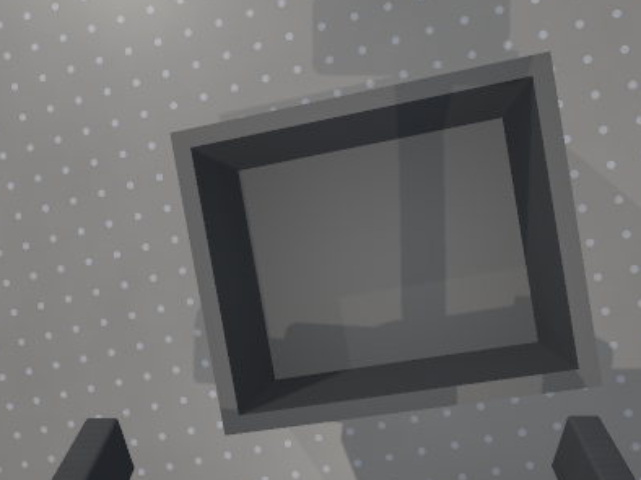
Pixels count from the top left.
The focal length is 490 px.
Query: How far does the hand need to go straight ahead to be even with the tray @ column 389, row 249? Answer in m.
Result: 0.08 m
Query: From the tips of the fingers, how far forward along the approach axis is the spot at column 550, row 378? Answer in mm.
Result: 20 mm
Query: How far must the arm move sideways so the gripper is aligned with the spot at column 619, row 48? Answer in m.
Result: 0.10 m to the right
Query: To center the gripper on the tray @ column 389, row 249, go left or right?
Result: right
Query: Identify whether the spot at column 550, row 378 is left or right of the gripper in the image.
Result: right
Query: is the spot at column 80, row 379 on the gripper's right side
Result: nope
